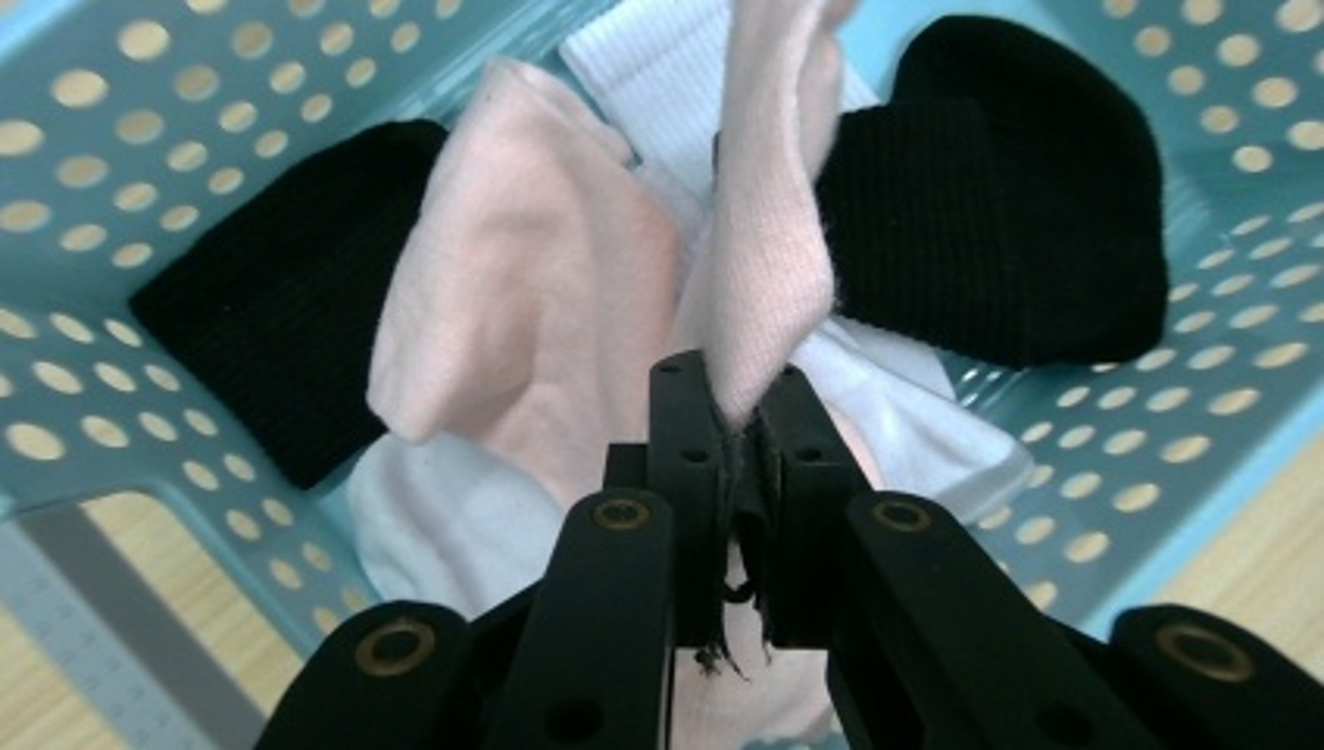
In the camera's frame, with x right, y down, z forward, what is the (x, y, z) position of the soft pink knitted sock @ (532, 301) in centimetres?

(-2.9, -1.7, 15.2)

